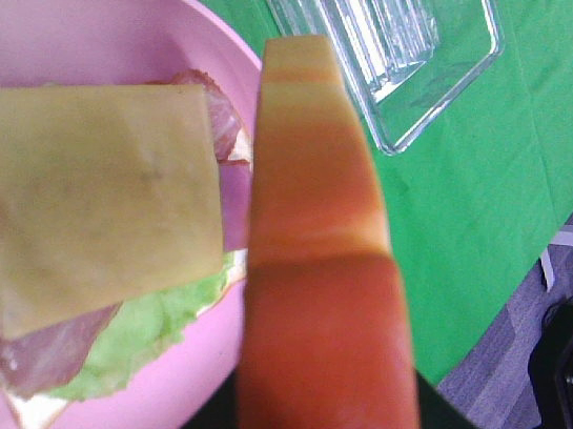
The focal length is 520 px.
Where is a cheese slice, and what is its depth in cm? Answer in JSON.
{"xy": [103, 209], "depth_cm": 18.9}
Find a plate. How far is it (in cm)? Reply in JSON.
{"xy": [49, 41], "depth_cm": 19.8}
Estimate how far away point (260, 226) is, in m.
0.070
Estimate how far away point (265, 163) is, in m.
0.082
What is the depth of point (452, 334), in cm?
41.1
